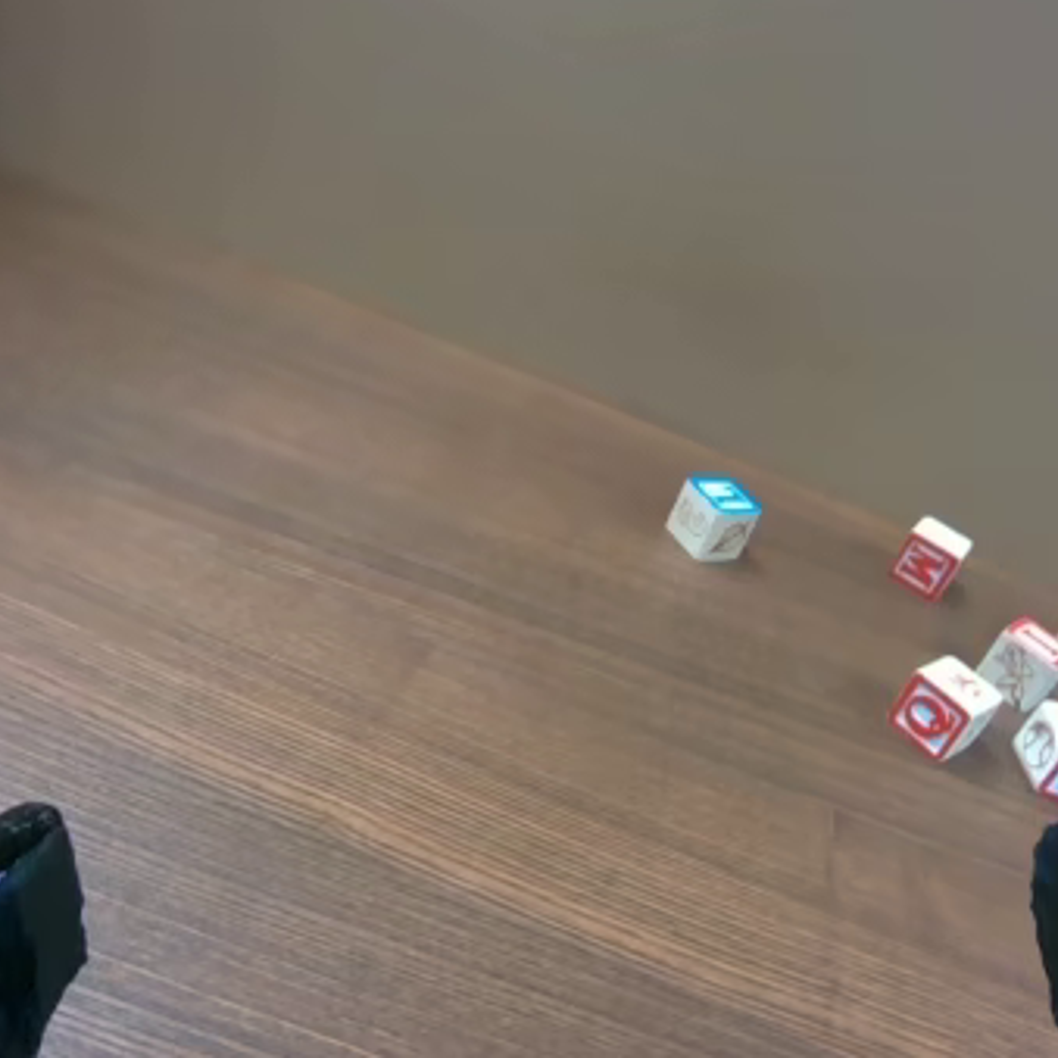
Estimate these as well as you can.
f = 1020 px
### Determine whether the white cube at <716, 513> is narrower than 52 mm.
Yes.

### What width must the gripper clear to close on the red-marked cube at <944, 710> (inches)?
About 1.3 in.

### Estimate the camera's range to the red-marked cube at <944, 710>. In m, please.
About 0.425 m.

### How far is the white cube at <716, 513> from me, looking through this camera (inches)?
About 19.5 in.

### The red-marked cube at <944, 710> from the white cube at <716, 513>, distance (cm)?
About 13.8 cm.

